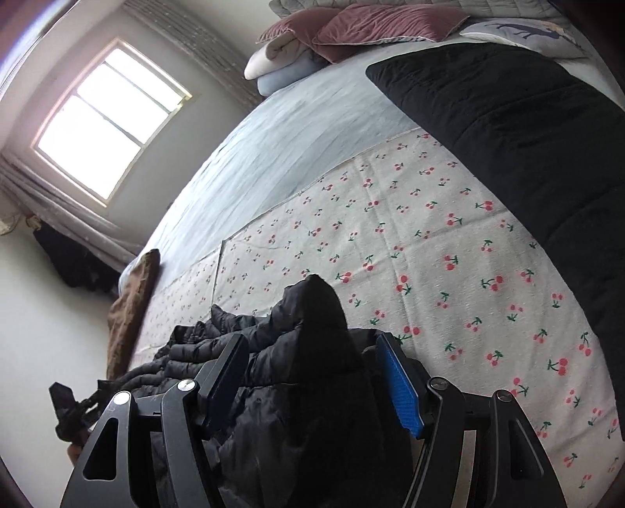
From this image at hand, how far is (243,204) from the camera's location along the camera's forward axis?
471 millimetres

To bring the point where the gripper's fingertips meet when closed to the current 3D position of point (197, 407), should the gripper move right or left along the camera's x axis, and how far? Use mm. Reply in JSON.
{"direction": "left", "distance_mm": 40}

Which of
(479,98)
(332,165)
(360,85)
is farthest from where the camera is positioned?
(360,85)

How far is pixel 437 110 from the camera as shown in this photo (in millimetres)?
212

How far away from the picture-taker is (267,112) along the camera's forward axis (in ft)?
2.97

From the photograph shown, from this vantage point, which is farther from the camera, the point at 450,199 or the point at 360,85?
the point at 360,85

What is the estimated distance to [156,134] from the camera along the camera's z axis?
1.50 m

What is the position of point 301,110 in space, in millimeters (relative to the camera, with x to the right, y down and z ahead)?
(-35, -506, 625)

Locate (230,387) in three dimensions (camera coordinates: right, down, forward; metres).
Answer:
(-0.033, 0.046, 0.086)

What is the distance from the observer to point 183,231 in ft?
2.28

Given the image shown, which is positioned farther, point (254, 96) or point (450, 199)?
point (254, 96)

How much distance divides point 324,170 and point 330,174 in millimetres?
23

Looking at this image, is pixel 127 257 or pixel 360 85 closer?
pixel 360 85

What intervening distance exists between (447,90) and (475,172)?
0.14m

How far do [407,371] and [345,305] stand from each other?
14.1 cm

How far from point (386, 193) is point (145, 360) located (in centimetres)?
60.0

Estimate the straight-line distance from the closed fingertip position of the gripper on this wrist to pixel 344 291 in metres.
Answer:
0.11

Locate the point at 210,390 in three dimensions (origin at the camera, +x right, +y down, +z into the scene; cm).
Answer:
(-3.5, 4.0, 7.1)

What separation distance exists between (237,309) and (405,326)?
22.5cm

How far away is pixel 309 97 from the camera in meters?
0.67

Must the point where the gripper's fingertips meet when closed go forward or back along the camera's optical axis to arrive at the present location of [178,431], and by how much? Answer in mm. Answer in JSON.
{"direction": "back", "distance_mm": 80}

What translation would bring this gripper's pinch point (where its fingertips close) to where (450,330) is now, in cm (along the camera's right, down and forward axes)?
(10.0, 0.5, 2.4)

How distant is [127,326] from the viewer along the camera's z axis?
1.889 ft

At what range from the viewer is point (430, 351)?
156 millimetres

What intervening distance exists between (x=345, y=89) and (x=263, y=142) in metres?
0.29

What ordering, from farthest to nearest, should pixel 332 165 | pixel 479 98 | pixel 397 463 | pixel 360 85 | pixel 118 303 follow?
pixel 118 303 > pixel 360 85 > pixel 332 165 > pixel 479 98 > pixel 397 463

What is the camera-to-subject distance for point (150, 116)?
141.9 centimetres
